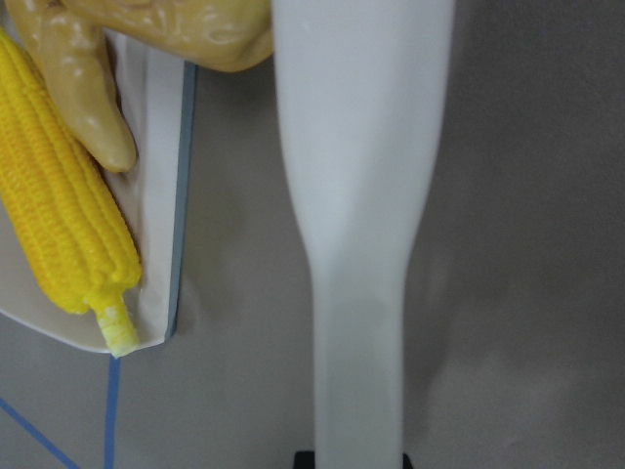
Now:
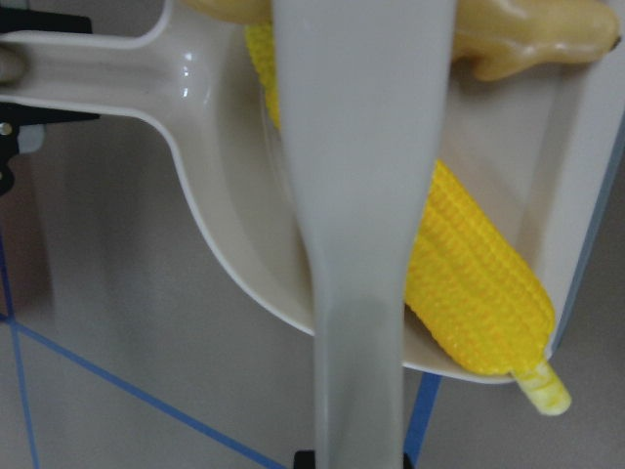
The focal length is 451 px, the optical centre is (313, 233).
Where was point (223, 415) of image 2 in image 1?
[4, 383]
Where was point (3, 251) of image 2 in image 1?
out of view
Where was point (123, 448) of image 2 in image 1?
out of view
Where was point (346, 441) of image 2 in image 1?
out of view
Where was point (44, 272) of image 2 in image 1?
out of view
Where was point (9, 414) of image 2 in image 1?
out of view
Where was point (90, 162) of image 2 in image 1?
out of view
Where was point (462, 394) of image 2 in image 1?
[135, 367]
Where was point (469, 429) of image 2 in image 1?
[143, 400]
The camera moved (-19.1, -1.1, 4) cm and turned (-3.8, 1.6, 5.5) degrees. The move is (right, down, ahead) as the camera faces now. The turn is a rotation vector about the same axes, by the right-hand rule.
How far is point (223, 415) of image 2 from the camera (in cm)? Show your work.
Same point in image 1: (4, 383)
Lens distortion: small
With the camera's turn undone = (4, 383) rotated by (3.8, -1.6, -5.5) degrees = (7, 382)
Parallax in x = 7 - 223 = -216 px
Pixels from centre = 7 - 313 = -306 px
Depth = (focal length * move right - pixels from centre * move ahead) / parallax = (451 * (-19.1) - (-306) * 4) / (-216) = (-8614.1 - (-1224)) / (-216) = -7390.1 / (-216) = 34.2 cm
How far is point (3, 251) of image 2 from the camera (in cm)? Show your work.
Same point in image 1: out of view, so can't triangulate
Estimated depth: about 41.7 cm
